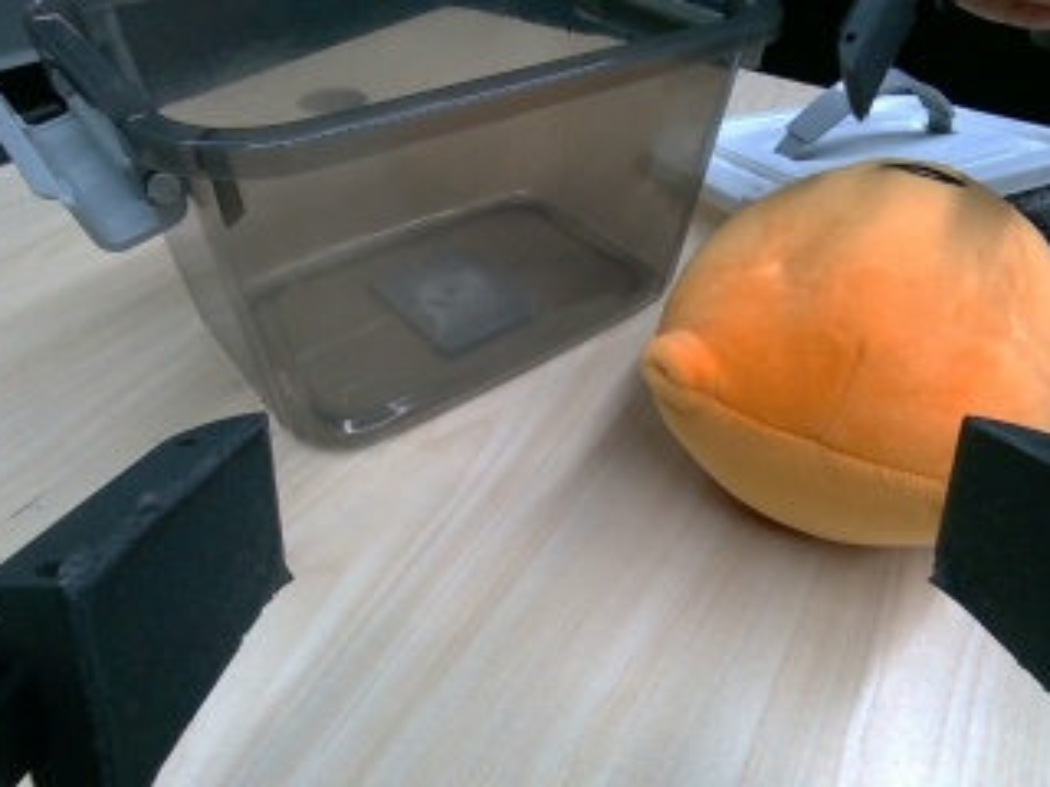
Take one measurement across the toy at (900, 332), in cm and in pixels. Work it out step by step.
Actual size ≈ 12.5 cm
Endpoints: (704, 468), (1042, 236)
Size in the image = √((1042 - 704)² + (468 - 236)²) = 410 px
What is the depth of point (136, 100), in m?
0.180
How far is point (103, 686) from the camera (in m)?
0.058
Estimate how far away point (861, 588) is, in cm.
23.3
